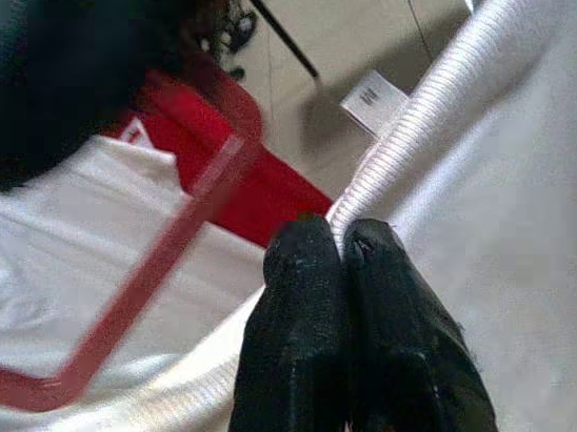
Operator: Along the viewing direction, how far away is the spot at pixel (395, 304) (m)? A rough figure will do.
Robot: The depth is 0.07 m.
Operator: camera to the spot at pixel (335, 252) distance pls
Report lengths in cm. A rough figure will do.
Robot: I'd say 8 cm.
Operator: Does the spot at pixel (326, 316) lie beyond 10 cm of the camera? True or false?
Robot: false
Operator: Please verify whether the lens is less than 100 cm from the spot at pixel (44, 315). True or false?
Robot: true
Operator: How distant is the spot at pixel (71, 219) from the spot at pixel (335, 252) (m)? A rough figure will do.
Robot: About 0.45 m, straight-line.
